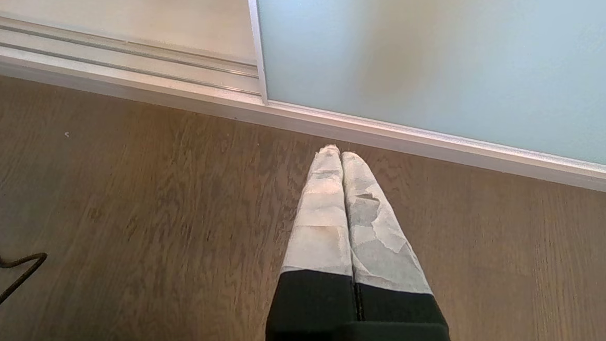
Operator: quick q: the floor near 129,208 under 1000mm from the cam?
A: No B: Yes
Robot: B
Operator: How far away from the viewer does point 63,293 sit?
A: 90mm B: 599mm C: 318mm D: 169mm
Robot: B
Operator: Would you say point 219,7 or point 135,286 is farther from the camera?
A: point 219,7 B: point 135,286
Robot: A
